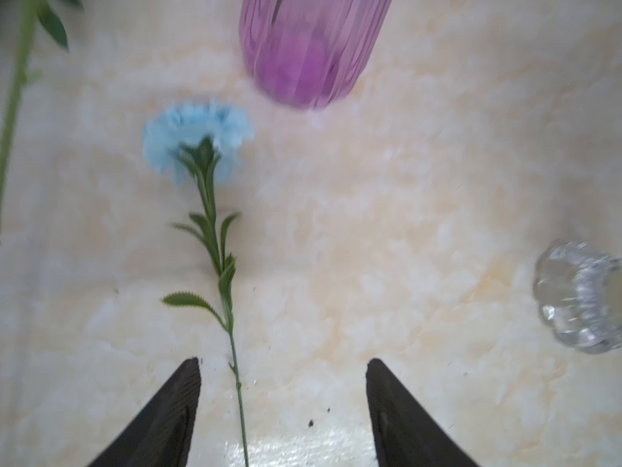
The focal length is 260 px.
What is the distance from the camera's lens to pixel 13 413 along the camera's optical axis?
0.149 meters

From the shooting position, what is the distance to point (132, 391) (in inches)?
6.60

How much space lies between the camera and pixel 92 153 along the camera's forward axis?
179mm

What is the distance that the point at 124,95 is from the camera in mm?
190

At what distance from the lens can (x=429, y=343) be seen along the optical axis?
227 millimetres

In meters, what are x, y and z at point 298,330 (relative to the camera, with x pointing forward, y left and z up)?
(0.201, 0.011, -0.069)

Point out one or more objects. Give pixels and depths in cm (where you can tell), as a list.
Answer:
- ribbed purple glass vase (310, 52)
- bench (439, 181): 25.1 cm
- single blue flower (198, 137): 15.1 cm

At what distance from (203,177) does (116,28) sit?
15.3cm

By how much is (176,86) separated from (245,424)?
0.814 feet

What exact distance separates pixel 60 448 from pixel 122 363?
57 mm

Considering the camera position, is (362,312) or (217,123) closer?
(217,123)

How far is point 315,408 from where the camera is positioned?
19.7 cm

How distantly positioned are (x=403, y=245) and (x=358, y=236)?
0.134 ft

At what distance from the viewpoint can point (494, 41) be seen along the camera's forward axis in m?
0.291

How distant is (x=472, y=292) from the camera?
0.244m

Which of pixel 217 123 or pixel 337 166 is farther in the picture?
pixel 337 166

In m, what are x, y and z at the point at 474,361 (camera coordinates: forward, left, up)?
(0.235, -0.133, -0.099)

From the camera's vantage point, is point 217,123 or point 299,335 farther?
point 299,335
